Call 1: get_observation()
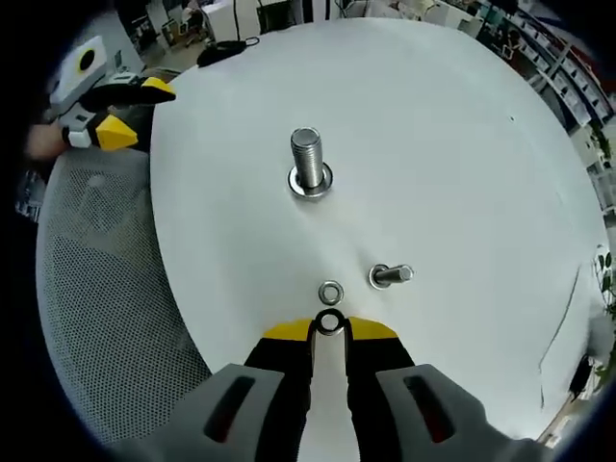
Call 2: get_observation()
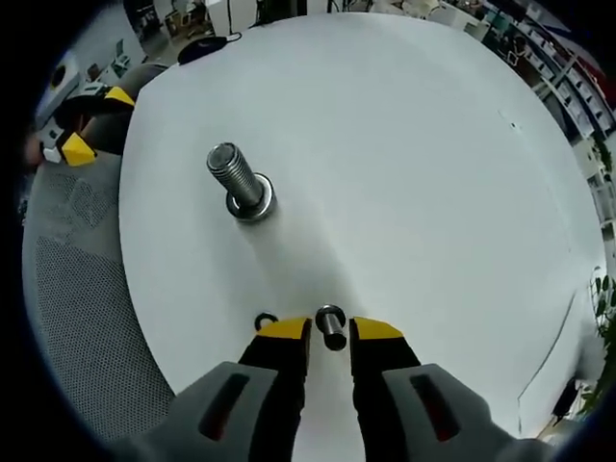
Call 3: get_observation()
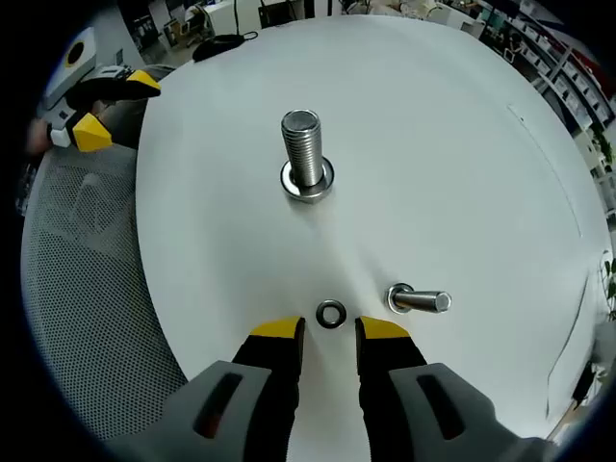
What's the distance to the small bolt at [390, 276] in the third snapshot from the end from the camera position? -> 11.5 cm.
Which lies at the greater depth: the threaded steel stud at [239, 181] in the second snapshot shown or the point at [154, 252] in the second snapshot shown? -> The point at [154, 252] in the second snapshot shown.
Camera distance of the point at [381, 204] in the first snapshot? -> 17.5 cm.
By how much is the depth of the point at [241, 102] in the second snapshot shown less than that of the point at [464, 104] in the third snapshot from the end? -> 3.1 cm.
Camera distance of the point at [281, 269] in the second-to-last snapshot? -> 14.3 cm.
